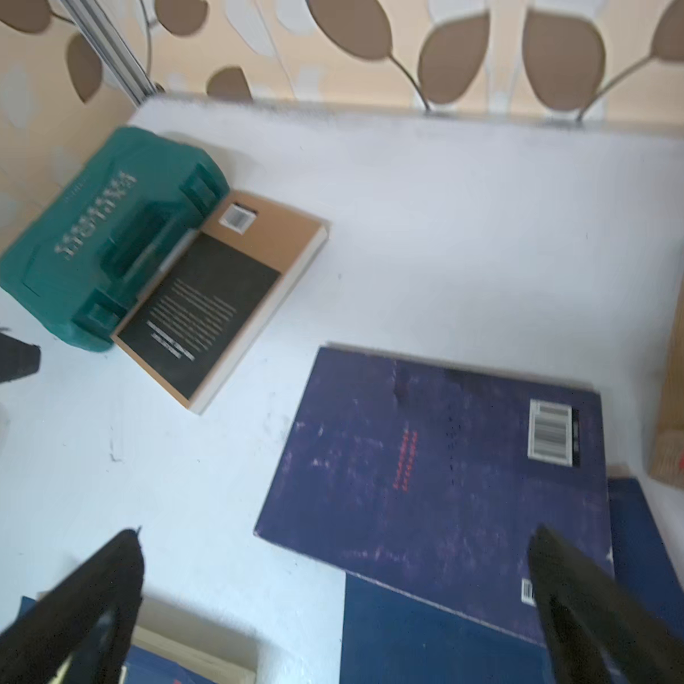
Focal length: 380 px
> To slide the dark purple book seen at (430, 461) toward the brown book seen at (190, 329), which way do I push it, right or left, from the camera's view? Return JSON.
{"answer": "left"}
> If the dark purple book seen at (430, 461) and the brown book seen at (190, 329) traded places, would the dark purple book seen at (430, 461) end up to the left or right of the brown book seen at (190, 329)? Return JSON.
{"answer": "left"}
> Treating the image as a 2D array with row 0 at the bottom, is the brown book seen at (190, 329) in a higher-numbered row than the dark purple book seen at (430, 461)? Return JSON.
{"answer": "yes"}
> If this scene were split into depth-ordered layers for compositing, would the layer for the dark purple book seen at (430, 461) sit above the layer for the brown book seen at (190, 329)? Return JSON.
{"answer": "yes"}
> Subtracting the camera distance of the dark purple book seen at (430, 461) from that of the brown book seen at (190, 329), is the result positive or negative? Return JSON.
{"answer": "positive"}
